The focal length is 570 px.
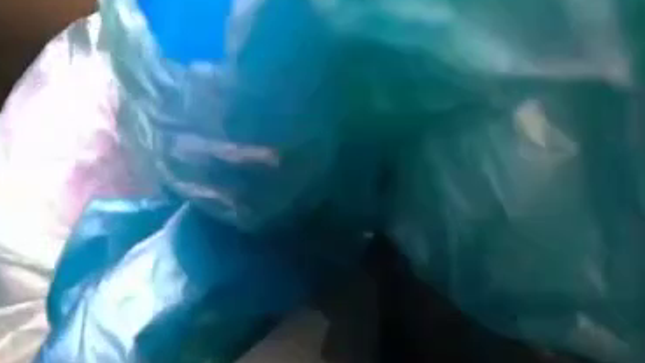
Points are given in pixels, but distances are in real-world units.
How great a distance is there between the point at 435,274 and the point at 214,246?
31 millimetres

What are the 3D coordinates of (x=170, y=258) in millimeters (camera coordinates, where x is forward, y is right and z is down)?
(78, -21, 10)

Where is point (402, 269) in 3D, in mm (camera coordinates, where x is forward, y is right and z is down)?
(84, 12, 13)

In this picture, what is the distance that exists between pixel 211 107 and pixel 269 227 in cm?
1.9

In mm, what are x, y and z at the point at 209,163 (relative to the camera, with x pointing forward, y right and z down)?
(77, -15, -2)

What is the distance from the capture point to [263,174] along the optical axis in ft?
0.252

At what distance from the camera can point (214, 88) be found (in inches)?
2.82

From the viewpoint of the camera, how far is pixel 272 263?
8.1 centimetres

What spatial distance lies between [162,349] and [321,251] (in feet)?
0.086

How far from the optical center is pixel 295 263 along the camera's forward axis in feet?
0.273

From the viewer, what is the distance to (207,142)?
7.6 cm

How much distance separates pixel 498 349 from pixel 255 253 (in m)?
0.035

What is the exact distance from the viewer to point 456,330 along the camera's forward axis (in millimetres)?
67

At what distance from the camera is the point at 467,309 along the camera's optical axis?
0.070 m

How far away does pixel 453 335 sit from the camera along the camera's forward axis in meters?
0.067

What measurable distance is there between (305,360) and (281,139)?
28mm

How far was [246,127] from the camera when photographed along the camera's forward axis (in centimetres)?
7.3
